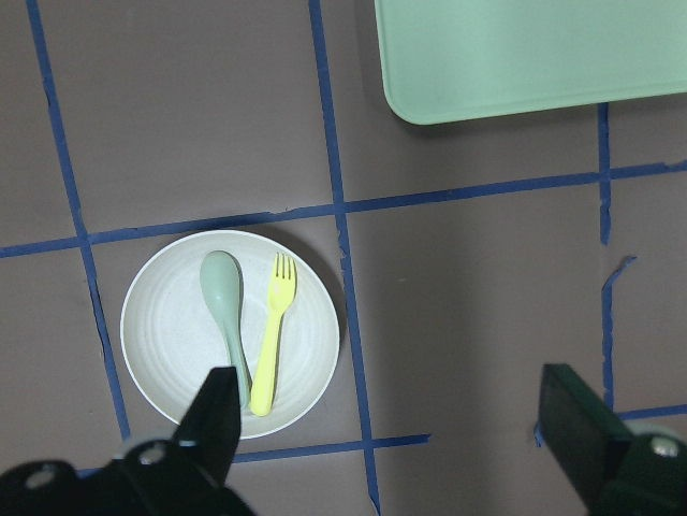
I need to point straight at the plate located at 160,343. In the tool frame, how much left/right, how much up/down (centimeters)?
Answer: Left: 19.9 cm and down: 10.6 cm.
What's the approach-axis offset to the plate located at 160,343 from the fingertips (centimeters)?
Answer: 29.3 cm.
